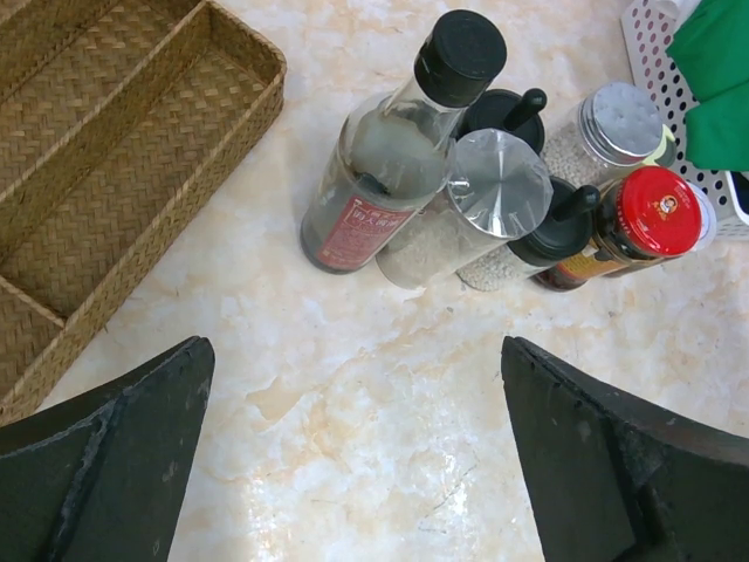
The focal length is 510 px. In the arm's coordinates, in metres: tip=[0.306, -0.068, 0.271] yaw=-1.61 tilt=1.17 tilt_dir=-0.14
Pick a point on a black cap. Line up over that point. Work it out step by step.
Black cap: at (461, 57)
Going straight down, the gripper lands at: (277, 397)
Gap right in the image ≈ 0.042 m
Gap up in the image ≈ 0.113 m
Image right, in the arm's axes = (cos(yaw), sin(yaw)) = (cos(-1.61), sin(-1.61)) = (-0.039, -0.999)
Image up, in the arm's axes = (-sin(yaw), cos(yaw)) = (0.999, -0.039)
Move = gap right * image right + gap up * image up = 0.042 * (-0.039, -0.999) + 0.113 * (0.999, -0.039) = (0.111, -0.046) m
Target = tip + move = (0.306, -0.068) + (0.111, -0.046) = (0.417, -0.114) m
Length of the move = sqrt(0.111^2 + (-0.046)^2) = 0.120 m
Lined up already (within 0.02 m)? 0.120 >= 0.02, so no
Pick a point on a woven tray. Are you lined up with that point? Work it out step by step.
Woven tray: at (41, 164)
Going straight down, the gripper lands at: (277, 397)
Gap right in the image ≈ -0.166 m
Gap up in the image ≈ 0.142 m
Image right, in the arm's axes = (cos(yaw), sin(yaw)) = (cos(-1.61), sin(-1.61)) = (-0.039, -0.999)
Image up, in the arm's axes = (-sin(yaw), cos(yaw)) = (0.999, -0.039)
Move = gap right * image right + gap up * image up = -0.166 * (-0.039, -0.999) + 0.142 * (0.999, -0.039) = (0.148, 0.160) m
Target = tip + move = (0.306, -0.068) + (0.148, 0.160) = (0.454, 0.092) m
Length of the move = sqrt(0.148^2 + 0.160^2) = 0.218 m
Lined up (within 0.02 m)? 0.218 >= 0.02, so no
